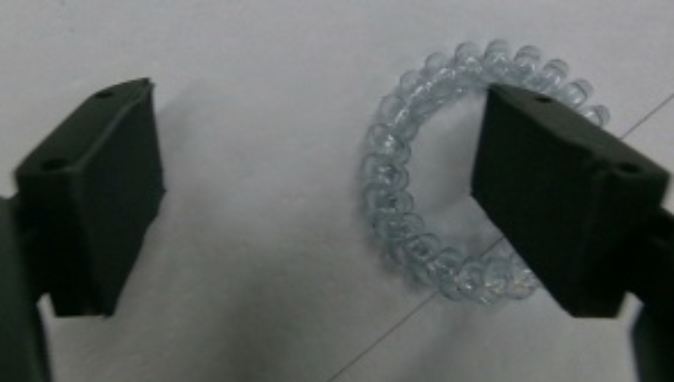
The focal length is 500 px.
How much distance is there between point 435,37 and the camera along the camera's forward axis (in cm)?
10.8

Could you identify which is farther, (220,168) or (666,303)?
(220,168)

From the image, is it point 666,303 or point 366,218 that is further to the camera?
point 366,218

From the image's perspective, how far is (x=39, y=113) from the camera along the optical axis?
100mm

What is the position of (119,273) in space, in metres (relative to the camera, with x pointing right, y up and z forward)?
(-0.033, -0.013, 0.074)

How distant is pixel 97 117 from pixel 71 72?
1.41 inches

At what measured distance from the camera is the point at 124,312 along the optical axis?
104mm

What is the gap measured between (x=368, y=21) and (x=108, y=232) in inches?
2.71

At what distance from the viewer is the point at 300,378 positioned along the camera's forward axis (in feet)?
0.356

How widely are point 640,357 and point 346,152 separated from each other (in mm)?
61

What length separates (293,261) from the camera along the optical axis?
10.7 centimetres

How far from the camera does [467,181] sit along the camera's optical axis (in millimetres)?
110

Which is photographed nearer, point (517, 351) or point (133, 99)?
point (133, 99)

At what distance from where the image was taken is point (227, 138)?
4.12 inches

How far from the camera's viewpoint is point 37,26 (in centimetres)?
9.9

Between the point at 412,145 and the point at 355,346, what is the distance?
0.045 meters

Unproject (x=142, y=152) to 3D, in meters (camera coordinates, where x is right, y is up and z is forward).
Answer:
(-0.034, 0.007, 0.084)
